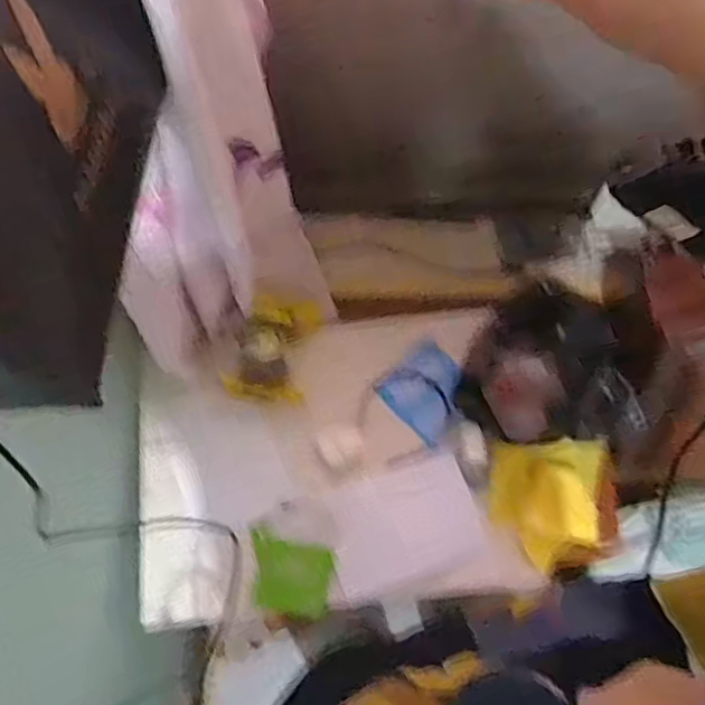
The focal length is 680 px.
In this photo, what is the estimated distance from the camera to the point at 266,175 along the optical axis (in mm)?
849

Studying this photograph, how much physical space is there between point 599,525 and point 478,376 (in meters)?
0.27

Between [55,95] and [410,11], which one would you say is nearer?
[55,95]

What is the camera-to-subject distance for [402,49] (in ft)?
2.86

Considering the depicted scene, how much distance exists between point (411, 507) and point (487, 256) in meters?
0.43

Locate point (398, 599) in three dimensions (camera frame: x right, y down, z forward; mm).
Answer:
(63, 332, 910)

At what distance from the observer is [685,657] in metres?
0.39

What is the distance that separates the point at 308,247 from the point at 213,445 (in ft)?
1.08

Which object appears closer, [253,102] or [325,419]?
[253,102]

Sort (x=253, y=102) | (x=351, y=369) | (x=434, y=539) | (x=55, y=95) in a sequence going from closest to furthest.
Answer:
(x=55, y=95)
(x=253, y=102)
(x=434, y=539)
(x=351, y=369)

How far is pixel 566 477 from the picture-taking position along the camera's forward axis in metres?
0.93

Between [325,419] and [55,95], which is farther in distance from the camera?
[325,419]

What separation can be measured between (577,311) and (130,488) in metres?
0.64

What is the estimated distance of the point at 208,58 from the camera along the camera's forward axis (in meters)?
0.60

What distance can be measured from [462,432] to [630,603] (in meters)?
0.51

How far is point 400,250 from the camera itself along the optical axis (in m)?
1.03

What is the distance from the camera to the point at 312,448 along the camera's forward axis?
0.97 meters

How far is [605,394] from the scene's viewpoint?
84.5 centimetres

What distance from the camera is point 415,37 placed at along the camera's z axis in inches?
33.41

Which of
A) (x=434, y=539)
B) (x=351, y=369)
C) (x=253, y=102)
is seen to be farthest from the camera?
(x=351, y=369)

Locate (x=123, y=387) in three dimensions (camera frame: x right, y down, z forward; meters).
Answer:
(-0.322, 0.050, 0.950)

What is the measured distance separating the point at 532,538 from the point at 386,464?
223 millimetres

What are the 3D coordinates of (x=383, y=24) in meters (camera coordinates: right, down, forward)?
(0.040, -0.424, 0.872)
